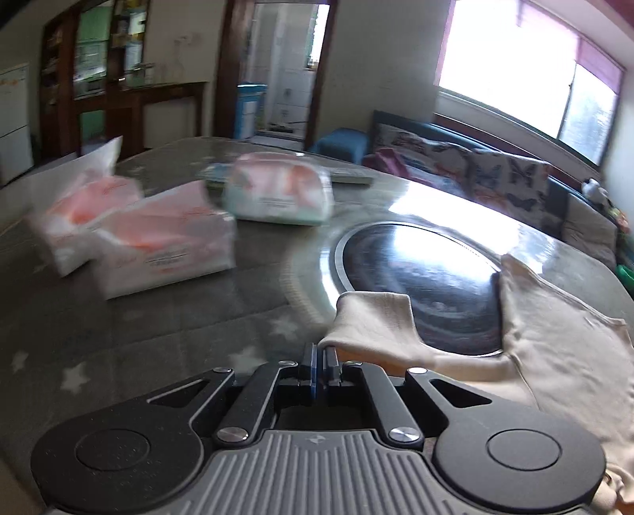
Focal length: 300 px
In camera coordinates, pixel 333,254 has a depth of 31.7 centimetres.
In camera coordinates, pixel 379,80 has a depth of 160.8 centimetres.
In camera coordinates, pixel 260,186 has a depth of 31.6 centimetres.
